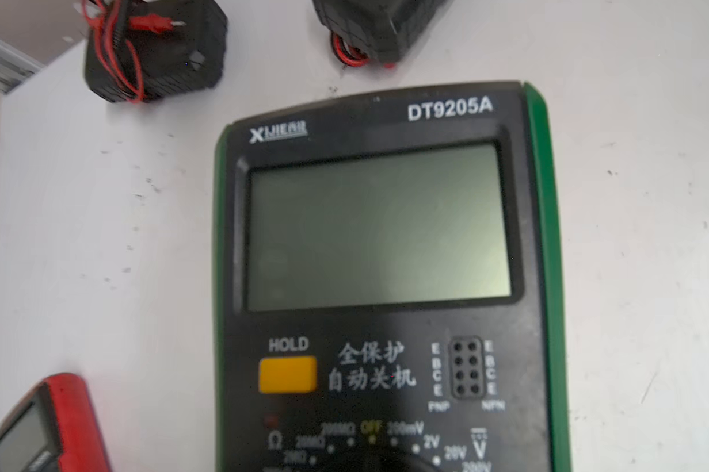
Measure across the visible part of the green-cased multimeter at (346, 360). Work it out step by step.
True size ≈ 7.5 cm
Edges: (217, 361), (559, 360)
Size in the image = sqrt((559 - 217)^2 + (361 - 360)^2) = 342 px
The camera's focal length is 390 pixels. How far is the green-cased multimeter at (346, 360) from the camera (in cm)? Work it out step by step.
Distance from the camera = focal length * true size / size in the image = 390 * 7.5 / 342 = 8.6 cm
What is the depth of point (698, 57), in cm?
18.1
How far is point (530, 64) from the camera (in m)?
0.211
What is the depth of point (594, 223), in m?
0.187
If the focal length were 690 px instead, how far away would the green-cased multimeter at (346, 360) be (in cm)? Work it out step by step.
Distance from the camera = focal length * true size / size in the image = 690 * 7.5 / 342 = 15.1 cm
